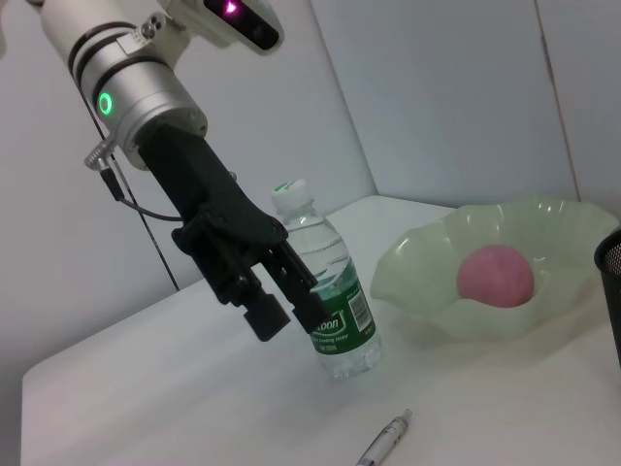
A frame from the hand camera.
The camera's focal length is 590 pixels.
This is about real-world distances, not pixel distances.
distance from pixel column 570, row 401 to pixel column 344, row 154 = 63.9 centimetres
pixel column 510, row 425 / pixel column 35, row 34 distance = 75.0 centimetres
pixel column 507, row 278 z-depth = 49.7 centimetres
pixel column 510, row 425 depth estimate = 40.1 centimetres
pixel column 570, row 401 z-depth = 40.3 centimetres
